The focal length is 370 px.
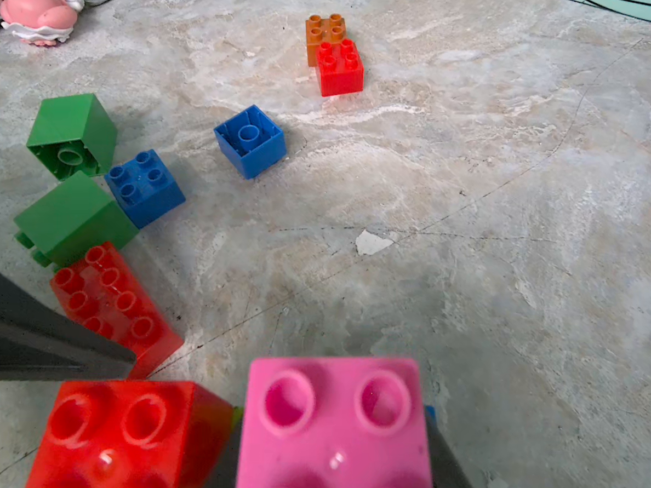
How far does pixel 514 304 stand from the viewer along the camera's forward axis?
197 mm

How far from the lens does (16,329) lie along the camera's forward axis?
0.113m

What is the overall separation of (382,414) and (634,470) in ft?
0.538

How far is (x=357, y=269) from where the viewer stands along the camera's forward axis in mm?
205

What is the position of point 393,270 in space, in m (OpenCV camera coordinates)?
(0.038, 0.013, 0.205)

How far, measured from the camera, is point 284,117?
25.5cm

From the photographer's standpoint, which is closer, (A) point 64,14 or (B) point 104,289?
(B) point 104,289

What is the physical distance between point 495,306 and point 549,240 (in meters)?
0.056

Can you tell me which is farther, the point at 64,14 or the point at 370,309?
the point at 64,14

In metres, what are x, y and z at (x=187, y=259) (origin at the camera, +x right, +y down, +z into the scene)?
(-0.076, 0.007, 0.206)

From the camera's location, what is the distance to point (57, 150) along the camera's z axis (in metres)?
0.231

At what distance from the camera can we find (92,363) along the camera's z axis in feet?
0.449

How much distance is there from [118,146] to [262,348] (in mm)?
166

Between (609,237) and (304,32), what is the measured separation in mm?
262

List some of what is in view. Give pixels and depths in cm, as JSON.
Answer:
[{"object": "pink brick", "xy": [331, 422], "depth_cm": 7.0}]

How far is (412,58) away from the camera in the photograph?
11.32 inches

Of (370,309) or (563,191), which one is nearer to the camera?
(370,309)

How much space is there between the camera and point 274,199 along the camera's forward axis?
0.735 ft
